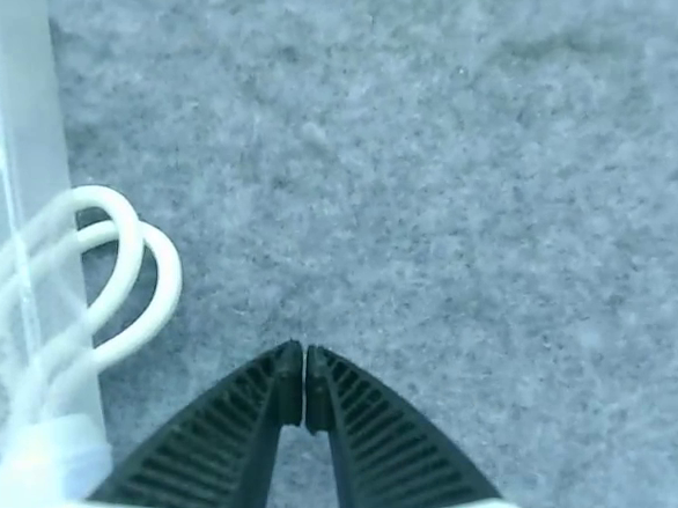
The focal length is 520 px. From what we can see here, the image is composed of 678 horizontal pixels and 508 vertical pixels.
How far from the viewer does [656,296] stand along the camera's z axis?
0.143m

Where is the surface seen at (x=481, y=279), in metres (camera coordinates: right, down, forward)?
(0.040, 0.007, 0.146)

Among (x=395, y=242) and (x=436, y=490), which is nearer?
(x=436, y=490)

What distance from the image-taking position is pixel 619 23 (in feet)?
0.512

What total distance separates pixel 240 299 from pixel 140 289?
1.12 inches

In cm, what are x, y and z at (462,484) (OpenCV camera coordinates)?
(2.0, 3.7, 8.4)

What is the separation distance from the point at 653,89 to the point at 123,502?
16.8 centimetres

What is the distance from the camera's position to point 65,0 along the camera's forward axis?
0.535 ft

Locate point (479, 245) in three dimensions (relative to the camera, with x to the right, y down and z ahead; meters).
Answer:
(0.040, -0.002, 0.147)

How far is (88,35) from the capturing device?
6.35 inches

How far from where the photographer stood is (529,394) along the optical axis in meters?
0.141

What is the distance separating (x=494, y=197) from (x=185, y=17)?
4.25 inches

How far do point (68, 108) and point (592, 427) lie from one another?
175 millimetres

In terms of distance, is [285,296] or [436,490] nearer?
[436,490]

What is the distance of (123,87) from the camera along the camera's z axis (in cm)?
15.9

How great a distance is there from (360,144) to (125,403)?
99mm

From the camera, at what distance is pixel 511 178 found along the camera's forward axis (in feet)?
0.492

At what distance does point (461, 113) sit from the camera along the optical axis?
6.05 inches

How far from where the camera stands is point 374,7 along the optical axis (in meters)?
0.160

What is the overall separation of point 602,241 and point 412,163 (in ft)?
0.188
